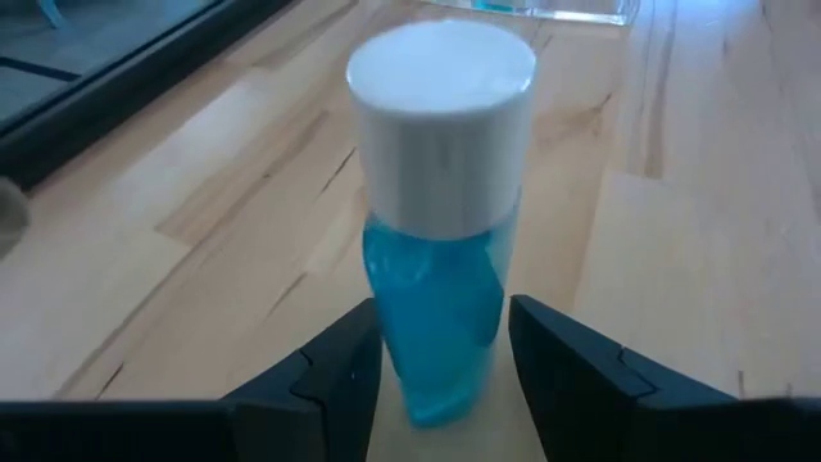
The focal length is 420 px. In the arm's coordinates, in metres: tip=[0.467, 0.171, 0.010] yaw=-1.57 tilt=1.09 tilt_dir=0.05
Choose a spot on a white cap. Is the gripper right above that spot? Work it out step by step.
White cap: at (457, 119)
Spot straight below the gripper: (451, 307)
Error right in the image ≈ 0.002 m
Error up in the image ≈ -0.011 m (measured parallel to the ground, though from here the point appears above the landing spot)
Image right, in the arm's axes = (cos(yaw), sin(yaw)) = (cos(-1.57), sin(-1.57)) = (0.001, -1.000)
Image up, in the arm's axes = (-sin(yaw), cos(yaw)) = (1.000, 0.001)
Move = error right × image right + error up × image up = 0.002 × (0.001, -1.000) + (-0.011) × (1.000, 0.001) = (-0.011, -0.002) m
Target = tip + move = (0.467, 0.171) + (-0.011, -0.002) = (0.456, 0.169) m
Length of the move = √((-0.011)² + (-0.002)²) = 0.011 m
Lined up (within 0.02 m)? 0.011 < 0.02, so yes
